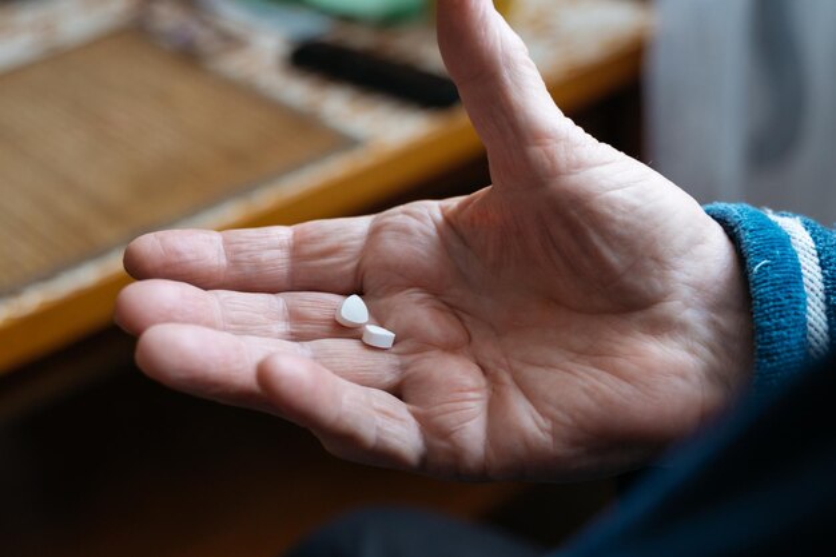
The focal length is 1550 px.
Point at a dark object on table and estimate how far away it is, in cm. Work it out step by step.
Pixel: (375, 74)
Edge pixels: (294, 50), (458, 99)
Span in the image = √((458 − 294)² + (99 − 50)²) = 171 px
True span ≈ 11.5 cm
Distance = focal length × true span / span in the image = 1550 × 11.5 / 171 = 104.2 cm
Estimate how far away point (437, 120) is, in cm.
97.6
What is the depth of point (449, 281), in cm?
74.5
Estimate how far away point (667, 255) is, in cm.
70.1
